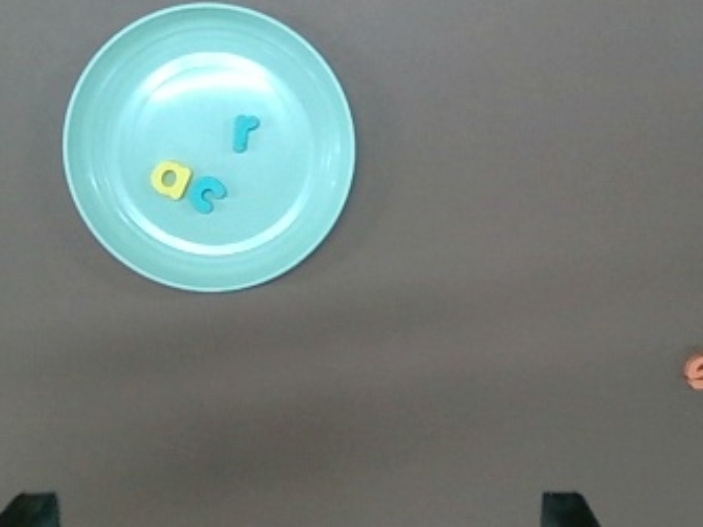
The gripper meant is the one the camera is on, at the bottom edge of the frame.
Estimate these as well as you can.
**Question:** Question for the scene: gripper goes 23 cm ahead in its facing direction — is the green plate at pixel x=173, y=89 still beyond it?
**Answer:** Yes.

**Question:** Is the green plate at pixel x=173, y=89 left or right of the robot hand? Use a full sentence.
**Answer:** Relative to my fingers, the green plate at pixel x=173, y=89 is on my left.

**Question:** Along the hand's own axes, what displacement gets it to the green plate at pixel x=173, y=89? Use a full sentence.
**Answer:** The fingertips will meet the green plate at pixel x=173, y=89 after a gripper-frame move of 11.8 cm to the left, 10.5 cm up and 41.5 cm forward.

